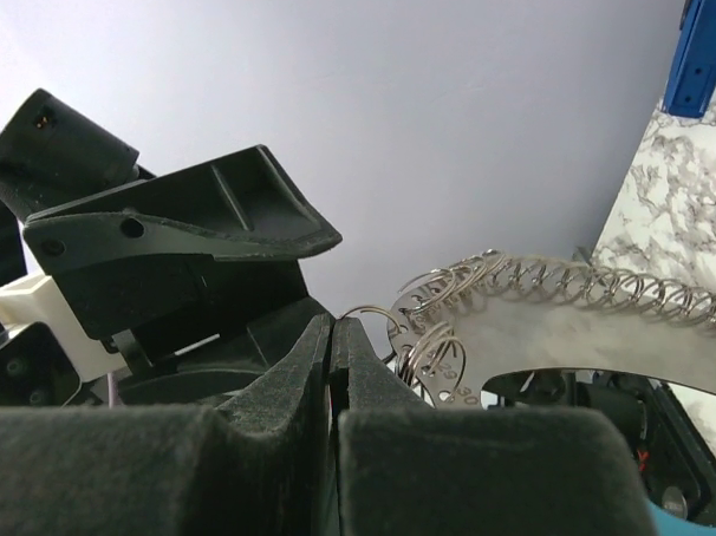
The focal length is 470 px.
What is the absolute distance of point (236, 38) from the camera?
58.5 cm

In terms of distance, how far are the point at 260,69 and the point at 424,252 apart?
13.64 inches

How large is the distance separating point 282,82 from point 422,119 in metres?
0.190

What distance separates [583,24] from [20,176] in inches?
23.17

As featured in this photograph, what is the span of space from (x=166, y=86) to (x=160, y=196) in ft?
1.737

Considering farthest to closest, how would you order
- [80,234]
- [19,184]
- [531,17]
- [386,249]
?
1. [386,249]
2. [531,17]
3. [19,184]
4. [80,234]

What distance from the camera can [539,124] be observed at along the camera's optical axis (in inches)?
23.60

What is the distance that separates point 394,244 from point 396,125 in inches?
7.07

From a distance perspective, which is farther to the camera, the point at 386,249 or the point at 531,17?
the point at 386,249

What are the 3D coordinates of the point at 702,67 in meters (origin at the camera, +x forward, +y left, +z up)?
(0.437, -0.328, 0.190)

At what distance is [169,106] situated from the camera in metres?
0.631

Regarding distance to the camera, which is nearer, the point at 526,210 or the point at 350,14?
the point at 350,14

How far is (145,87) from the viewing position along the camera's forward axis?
622mm

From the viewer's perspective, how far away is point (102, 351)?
0.204 meters

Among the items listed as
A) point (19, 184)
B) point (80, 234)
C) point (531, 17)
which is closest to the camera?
point (80, 234)

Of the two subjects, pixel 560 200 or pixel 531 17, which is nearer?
pixel 531 17

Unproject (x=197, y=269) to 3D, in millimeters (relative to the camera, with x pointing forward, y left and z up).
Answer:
(195, 67, -1)

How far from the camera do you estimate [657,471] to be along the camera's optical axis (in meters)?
0.413

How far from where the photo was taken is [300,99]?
61.6 cm

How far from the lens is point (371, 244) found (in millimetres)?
715

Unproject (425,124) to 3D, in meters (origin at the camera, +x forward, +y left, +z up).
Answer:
(0.617, -0.090, 0.191)

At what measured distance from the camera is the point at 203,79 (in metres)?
0.611

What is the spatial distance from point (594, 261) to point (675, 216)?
165 mm
